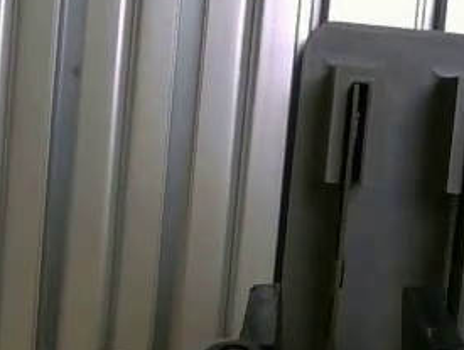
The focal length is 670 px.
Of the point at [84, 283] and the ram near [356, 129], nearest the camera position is the ram near [356, 129].
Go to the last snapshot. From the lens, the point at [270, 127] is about 22.4 cm away.
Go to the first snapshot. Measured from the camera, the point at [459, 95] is 19.0 cm away.
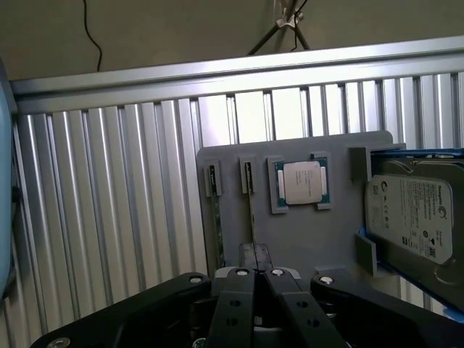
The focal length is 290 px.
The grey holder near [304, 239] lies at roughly 30.6 cm from the camera.
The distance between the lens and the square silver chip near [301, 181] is 28.8 cm.
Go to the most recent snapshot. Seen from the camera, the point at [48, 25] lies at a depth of 118.6 cm.
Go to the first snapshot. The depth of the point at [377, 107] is 19.3 cm.
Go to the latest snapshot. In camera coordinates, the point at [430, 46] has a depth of 29.8 cm.
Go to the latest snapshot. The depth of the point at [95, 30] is 118.0 cm.
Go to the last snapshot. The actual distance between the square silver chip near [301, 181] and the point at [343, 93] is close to 10.9 cm.
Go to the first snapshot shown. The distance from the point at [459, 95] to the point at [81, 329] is 14.8 cm.
